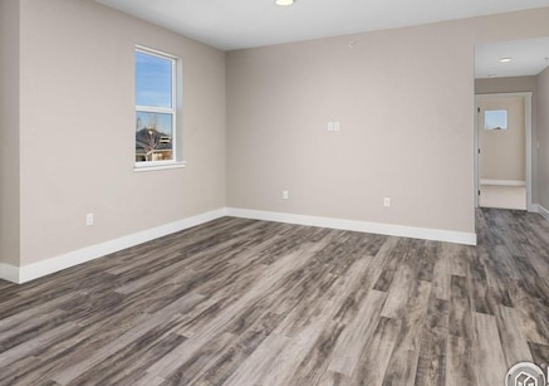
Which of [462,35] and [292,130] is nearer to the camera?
[462,35]

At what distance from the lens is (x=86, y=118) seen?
139 inches

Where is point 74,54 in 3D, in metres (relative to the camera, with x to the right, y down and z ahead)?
(-1.90, -1.32, 3.36)

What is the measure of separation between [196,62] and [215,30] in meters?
0.63

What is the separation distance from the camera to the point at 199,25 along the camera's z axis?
434cm

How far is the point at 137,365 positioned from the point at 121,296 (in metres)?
0.99

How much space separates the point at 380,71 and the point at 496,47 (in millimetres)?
1323

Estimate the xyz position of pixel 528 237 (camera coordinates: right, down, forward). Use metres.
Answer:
(3.13, 0.52, 4.84)

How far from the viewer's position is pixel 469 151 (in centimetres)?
435

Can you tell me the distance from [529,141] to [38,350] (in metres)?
7.16

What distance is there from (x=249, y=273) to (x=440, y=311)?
154 centimetres

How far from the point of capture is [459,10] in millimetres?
3933

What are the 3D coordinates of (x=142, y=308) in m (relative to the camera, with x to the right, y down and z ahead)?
(-0.94, 0.81, 2.70)

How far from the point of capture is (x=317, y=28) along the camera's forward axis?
14.8 feet

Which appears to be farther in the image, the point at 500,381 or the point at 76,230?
the point at 76,230

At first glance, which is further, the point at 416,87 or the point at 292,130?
the point at 292,130

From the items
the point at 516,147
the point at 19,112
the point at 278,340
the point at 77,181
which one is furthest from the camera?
the point at 516,147

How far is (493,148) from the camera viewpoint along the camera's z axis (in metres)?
10.8

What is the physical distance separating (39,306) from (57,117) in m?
1.63

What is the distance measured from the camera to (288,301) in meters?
2.88

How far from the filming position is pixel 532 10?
12.9 ft

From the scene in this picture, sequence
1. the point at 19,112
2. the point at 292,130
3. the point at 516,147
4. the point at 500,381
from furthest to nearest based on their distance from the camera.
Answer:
the point at 516,147 > the point at 292,130 > the point at 19,112 > the point at 500,381

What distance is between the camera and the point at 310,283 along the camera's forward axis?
10.6ft
